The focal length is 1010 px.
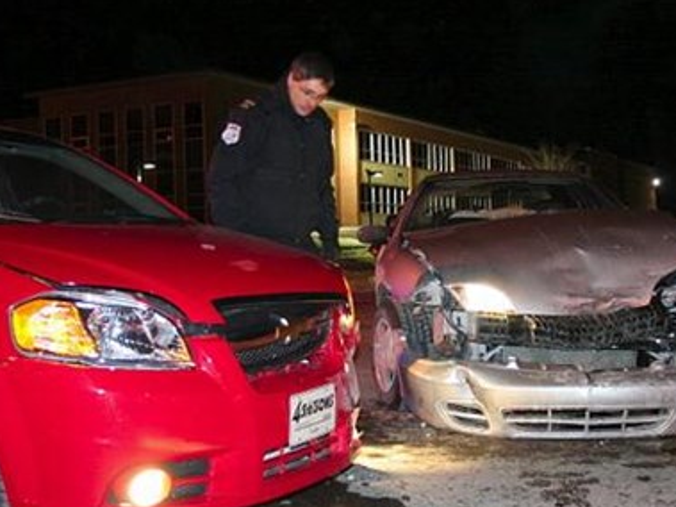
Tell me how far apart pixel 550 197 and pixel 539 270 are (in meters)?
2.40

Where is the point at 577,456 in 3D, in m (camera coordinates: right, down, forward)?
(1.19, 1.01, 5.12)

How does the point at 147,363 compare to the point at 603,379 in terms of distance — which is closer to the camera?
the point at 147,363

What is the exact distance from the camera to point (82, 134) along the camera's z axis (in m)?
44.2

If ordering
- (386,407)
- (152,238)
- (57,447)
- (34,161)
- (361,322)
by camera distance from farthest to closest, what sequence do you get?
(361,322), (386,407), (34,161), (152,238), (57,447)

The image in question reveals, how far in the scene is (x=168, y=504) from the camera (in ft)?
10.6

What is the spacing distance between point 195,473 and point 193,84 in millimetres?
38903

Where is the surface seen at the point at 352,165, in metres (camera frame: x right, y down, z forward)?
(0.65, -4.08, 46.93)

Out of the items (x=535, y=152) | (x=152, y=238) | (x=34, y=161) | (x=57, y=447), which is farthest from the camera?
(x=535, y=152)

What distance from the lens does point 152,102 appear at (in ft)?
139

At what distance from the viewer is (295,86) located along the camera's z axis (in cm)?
537

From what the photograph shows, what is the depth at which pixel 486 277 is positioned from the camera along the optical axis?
519 centimetres

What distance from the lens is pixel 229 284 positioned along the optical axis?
137 inches

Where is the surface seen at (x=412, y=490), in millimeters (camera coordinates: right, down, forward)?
(333, 1053, 4517)

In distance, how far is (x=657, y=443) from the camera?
5339mm

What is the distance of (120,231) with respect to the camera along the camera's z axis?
3.92 metres

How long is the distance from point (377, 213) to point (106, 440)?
47.1 m

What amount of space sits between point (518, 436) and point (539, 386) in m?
0.29

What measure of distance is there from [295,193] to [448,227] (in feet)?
4.45

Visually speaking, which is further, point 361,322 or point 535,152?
point 535,152

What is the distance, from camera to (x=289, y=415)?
3.51 metres

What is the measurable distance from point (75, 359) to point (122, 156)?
135 feet

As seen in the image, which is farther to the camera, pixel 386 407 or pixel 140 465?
pixel 386 407
